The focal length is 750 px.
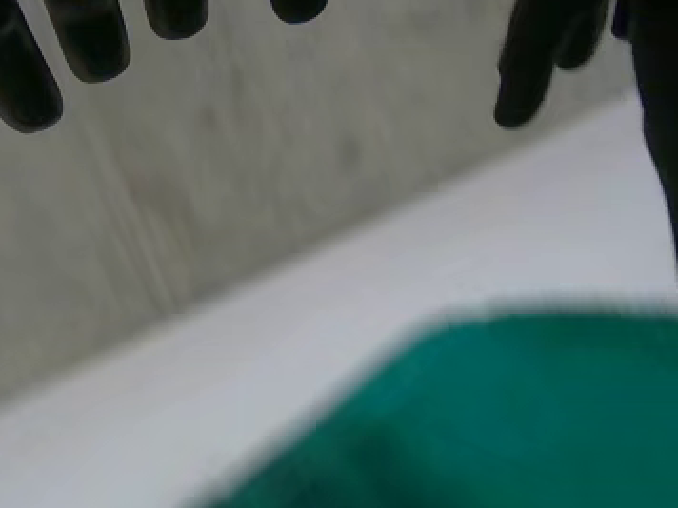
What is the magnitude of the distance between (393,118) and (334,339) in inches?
12.02

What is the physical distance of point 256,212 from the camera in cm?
66.5

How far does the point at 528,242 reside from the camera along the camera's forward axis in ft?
1.75

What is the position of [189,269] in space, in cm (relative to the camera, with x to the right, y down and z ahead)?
(-12.9, 1.4, 64.1)

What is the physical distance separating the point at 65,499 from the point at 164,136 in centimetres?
32.2

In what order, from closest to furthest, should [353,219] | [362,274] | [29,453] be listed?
1. [29,453]
2. [362,274]
3. [353,219]

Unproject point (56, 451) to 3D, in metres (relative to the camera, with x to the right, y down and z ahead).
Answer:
(-0.181, 0.127, 0.465)

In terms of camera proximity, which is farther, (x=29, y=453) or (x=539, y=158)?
(x=539, y=158)

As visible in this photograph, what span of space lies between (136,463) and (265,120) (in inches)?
13.61

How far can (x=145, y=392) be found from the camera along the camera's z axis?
1.675 ft

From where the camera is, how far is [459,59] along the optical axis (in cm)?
74.5

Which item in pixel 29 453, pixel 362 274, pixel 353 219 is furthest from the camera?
pixel 353 219

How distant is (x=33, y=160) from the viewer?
580mm

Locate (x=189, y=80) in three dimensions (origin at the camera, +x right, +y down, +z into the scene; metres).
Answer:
(-0.125, -0.145, 0.629)

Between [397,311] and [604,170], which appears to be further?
[604,170]

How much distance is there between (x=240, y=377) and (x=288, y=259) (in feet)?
0.72

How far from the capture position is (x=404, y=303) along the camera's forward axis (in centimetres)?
49.6

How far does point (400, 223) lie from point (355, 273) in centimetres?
10.7

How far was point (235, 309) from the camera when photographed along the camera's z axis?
2.007 feet

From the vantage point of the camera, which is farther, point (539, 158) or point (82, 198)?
point (539, 158)

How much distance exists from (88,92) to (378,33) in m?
0.27

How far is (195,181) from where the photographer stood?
2.094 feet

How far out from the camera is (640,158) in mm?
633
